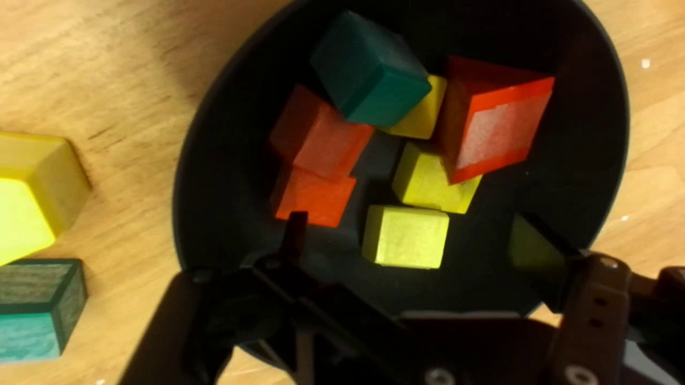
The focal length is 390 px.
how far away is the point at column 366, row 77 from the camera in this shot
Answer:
~13 cm.
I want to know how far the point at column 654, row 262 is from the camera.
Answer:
~30 cm.
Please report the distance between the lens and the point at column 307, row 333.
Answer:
~9 cm.
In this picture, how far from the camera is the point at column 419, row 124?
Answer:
~17 cm.
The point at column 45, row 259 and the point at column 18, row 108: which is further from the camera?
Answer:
The point at column 45, row 259.
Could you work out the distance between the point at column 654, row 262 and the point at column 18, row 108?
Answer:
~40 cm.
